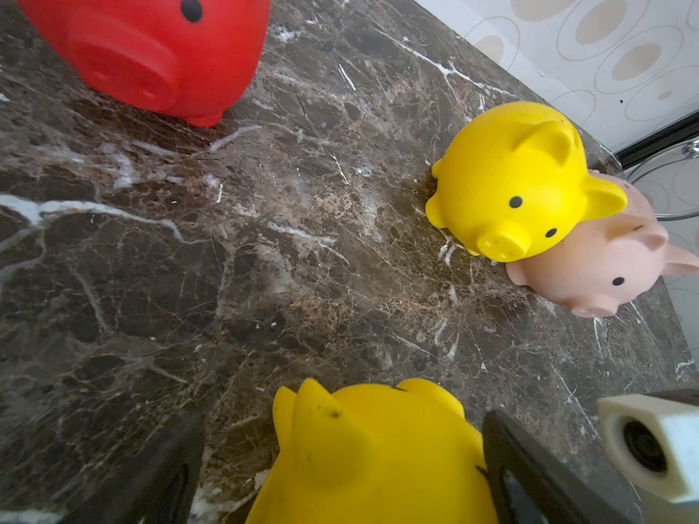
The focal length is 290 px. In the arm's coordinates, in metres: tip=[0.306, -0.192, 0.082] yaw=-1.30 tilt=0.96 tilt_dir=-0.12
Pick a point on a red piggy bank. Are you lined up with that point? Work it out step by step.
Red piggy bank: at (170, 55)
Where the gripper would land if it went straight down: (273, 413)
Error right in the picture ≈ -0.073 m
Error up in the picture ≈ 0.127 m
Picture right, in the arm's axes = (cos(yaw), sin(yaw)) = (cos(-1.30), sin(-1.30)) = (0.267, -0.964)
Picture up, in the arm's axes = (-sin(yaw), cos(yaw)) = (0.964, 0.267)
Move = error right × picture right + error up × picture up = -0.073 × (0.267, -0.964) + 0.127 × (0.964, 0.267) = (0.103, 0.104) m
New position = tip + move = (0.306, -0.192) + (0.103, 0.104) = (0.409, -0.088) m
Distance to move = √(0.103² + 0.104²) = 0.146 m
Lined up (within 0.02 m)? 0.146 ≥ 0.02, so no
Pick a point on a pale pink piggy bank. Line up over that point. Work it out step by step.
Pale pink piggy bank: at (613, 257)
Where the gripper would land if it went straight down: (273, 413)
Error right in the picture ≈ 0.228 m
Error up in the picture ≈ 0.097 m
Picture right, in the arm's axes = (cos(yaw), sin(yaw)) = (cos(-1.30), sin(-1.30)) = (0.267, -0.964)
Picture up, in the arm's axes = (-sin(yaw), cos(yaw)) = (0.964, 0.267)
Move = error right × picture right + error up × picture up = 0.228 × (0.267, -0.964) + 0.097 × (0.964, 0.267) = (0.154, -0.194) m
New position = tip + move = (0.306, -0.192) + (0.154, -0.194) = (0.460, -0.386) m
Distance to move = √(0.154² + (-0.194)²) = 0.248 m
Lined up to begin with (within 0.02 m)? 0.248 ≥ 0.02, so no
